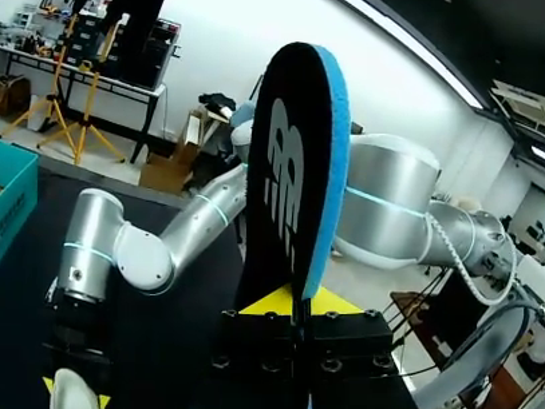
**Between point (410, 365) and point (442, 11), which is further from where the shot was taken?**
That's point (442, 11).

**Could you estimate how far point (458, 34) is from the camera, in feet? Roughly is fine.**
Its depth is about 9 feet.

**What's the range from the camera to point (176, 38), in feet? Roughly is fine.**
Approximately 7 feet.

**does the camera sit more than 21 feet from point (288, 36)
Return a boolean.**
false

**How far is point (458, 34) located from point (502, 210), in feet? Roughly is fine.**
About 17 feet.

